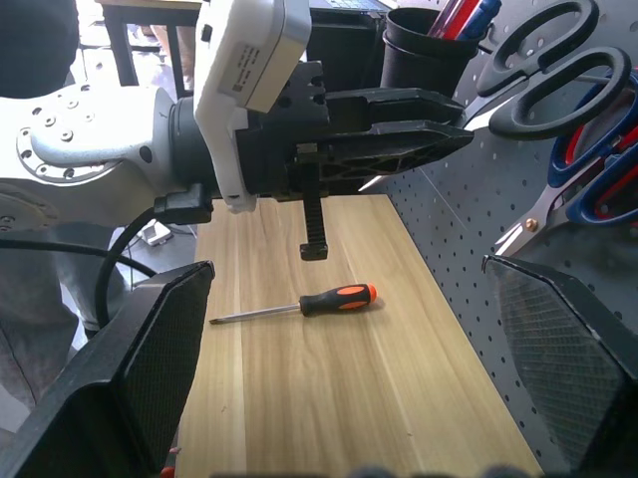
- If you measured straight from the spot at pixel <178, 210> to the screwdriver at pixel <310, 302> with a ruler, what would you get in mm? Format: JSON
- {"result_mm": 254}
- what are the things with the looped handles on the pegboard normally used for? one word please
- cutting
- Find the distance between the spot at pixel <405, 250> and the camera. In mm, please. Format: JSON
- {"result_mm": 514}
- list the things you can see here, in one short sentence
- there's a robot arm, a screwdriver, a wooden tabletop, scissors, a pegboard and a black cup holding pens.
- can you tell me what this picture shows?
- a robot arm with a black gripper reaches over a wooden tabletop with a screwdriver on it, next to a grey pegboard with scissors hanging on it.
- Looking at this photo, would you say the screwdriver at pixel <310, 302> is nearer to the camera than the spot at pixel <621, 437>? Format: JSON
- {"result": false}
- For this image, determine the depth of the spot at pixel <400, 331>. In mm, please. Format: JSON
- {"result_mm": 410}
